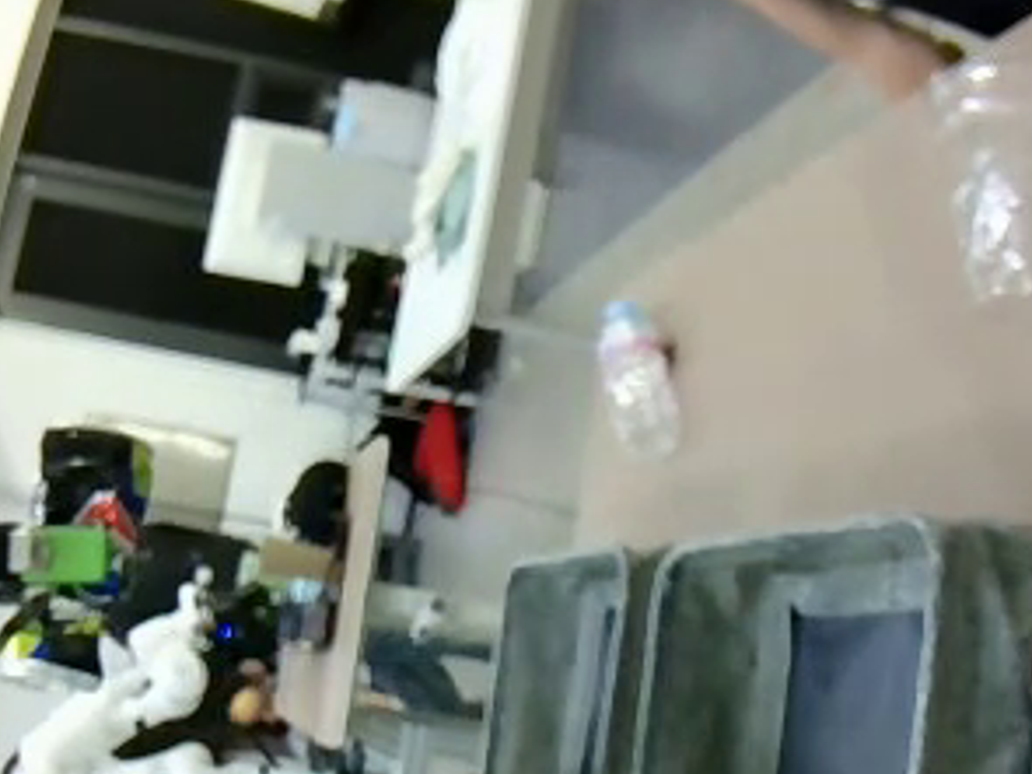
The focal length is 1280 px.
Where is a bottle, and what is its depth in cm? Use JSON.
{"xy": [631, 351], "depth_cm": 103.5}
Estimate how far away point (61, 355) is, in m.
5.588
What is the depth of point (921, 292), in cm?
69.1
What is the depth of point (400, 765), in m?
2.511
